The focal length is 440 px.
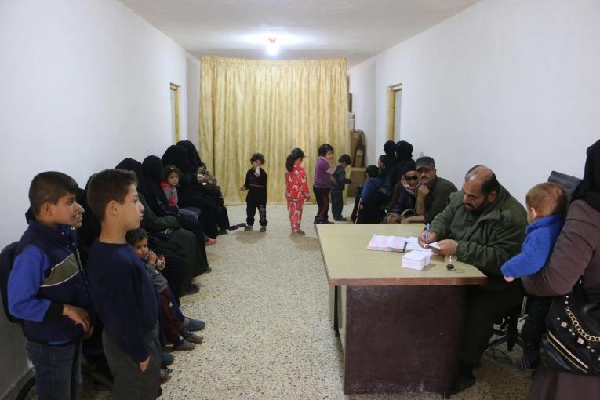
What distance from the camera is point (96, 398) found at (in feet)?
7.52

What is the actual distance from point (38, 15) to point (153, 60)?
8.42 feet

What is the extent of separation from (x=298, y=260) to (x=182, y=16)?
276 centimetres

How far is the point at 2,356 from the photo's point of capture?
217 cm

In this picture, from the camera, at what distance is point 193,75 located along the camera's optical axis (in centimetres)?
739

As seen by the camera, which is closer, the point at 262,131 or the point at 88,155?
the point at 88,155

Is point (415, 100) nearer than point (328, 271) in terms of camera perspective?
No

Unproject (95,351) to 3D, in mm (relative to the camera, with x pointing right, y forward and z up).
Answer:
(-1034, 2244, -766)

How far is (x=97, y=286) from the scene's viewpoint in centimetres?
152

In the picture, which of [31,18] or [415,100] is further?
[415,100]

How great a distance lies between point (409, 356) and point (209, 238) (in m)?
3.25

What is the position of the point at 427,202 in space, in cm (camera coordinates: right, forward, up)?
(107, 374, -2)

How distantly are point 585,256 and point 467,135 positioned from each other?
8.92ft

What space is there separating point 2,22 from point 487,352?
3274 millimetres

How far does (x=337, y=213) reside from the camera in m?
6.26

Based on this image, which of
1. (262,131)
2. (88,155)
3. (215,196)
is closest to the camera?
(88,155)

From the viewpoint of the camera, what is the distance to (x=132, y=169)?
374cm

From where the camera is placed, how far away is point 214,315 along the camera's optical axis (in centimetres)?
326

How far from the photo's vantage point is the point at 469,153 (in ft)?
13.2

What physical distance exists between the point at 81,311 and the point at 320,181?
4.19 meters

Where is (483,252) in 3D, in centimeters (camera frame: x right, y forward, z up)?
(92, 222, -26)

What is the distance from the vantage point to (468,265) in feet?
7.32

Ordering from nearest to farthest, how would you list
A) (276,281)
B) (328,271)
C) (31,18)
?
(328,271) → (31,18) → (276,281)
